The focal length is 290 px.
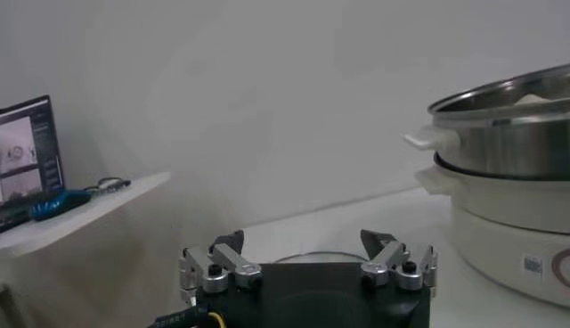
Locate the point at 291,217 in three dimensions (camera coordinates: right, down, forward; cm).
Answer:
(1.0, 12.9, 75.4)

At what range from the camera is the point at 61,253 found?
863mm

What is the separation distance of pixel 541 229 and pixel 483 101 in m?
0.251

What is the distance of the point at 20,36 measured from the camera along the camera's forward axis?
0.730m

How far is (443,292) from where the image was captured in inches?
14.49

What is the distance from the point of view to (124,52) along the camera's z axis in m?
0.712

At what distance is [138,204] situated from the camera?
799 mm

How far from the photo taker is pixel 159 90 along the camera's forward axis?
0.724 meters

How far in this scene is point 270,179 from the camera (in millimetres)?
746

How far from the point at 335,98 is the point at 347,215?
272 mm

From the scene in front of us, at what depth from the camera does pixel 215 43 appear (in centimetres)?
68.4

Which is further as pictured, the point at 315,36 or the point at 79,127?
the point at 79,127

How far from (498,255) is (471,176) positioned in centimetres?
9.5

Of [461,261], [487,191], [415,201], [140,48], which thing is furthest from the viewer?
[140,48]

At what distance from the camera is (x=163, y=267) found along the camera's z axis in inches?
32.97

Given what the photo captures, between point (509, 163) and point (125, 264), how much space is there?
0.939 meters

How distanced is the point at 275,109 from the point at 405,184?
0.367 meters

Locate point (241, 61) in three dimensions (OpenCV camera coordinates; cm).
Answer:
(-10.8, -24.8, 68.7)

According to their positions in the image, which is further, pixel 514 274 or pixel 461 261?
pixel 461 261

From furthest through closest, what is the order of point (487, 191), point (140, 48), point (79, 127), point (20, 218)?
point (79, 127), point (140, 48), point (20, 218), point (487, 191)

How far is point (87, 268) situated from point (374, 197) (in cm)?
85.6

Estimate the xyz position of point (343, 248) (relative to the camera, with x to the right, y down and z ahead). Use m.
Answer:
(0.103, 0.150, 0.541)

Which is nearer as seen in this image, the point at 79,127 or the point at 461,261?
the point at 461,261
